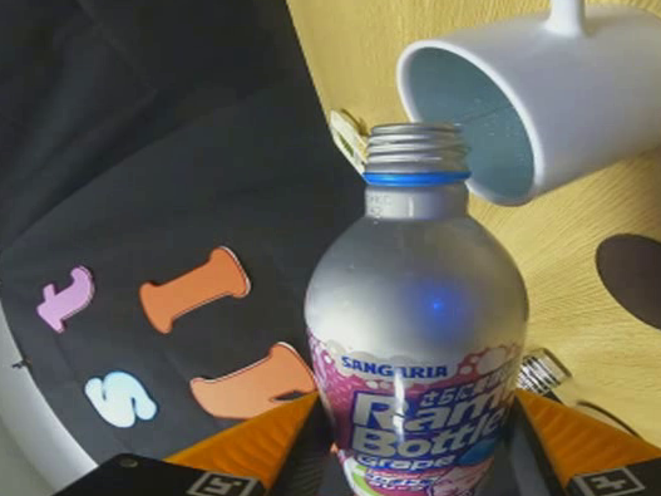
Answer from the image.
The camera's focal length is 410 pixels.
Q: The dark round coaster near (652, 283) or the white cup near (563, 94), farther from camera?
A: The dark round coaster lies farther out.
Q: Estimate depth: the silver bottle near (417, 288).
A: That's 3.5 inches.
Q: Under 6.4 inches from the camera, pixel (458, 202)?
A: Yes
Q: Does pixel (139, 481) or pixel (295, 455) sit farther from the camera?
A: Pixel (295, 455) is further.
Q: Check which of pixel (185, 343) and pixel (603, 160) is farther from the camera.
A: The farther one is pixel (185, 343).
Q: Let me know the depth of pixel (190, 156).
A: About 28.0 inches from the camera.
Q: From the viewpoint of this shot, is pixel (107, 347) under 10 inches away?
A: No
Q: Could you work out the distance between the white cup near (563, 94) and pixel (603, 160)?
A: Roughly 1.2 inches.
